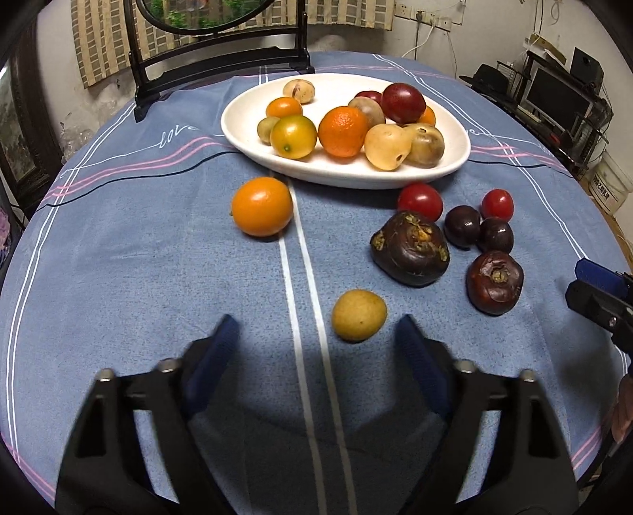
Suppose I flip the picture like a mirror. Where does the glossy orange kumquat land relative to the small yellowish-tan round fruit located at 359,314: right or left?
right
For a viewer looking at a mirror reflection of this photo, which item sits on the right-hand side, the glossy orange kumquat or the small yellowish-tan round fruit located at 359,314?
the glossy orange kumquat
